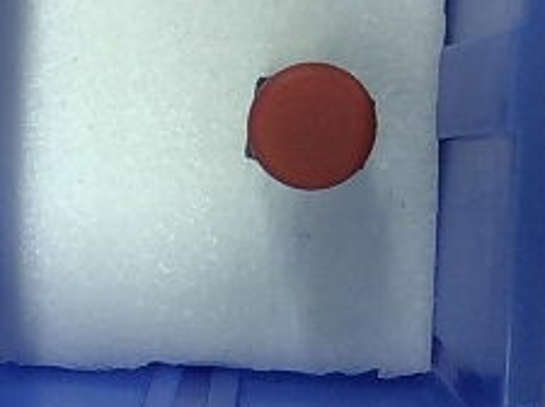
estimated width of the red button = 1.5 in
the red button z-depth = 13.1 in
